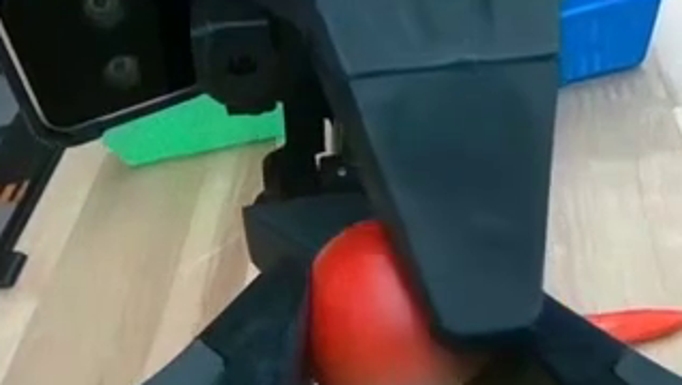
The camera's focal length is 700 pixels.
- sensor-to-red-capped mushroom @ x=370, y=326 distance: 8.3 cm
- depth at point x=347, y=349: 8.4 cm
- point x=167, y=341 to the red-capped mushroom @ x=370, y=326 dist: 30.7 cm
- farther target (point x=283, y=48, point x=527, y=167): point x=283, y=48
- point x=541, y=1 depth: 9.2 cm
- point-to-point distance point x=527, y=167–point x=347, y=349: 3.1 cm
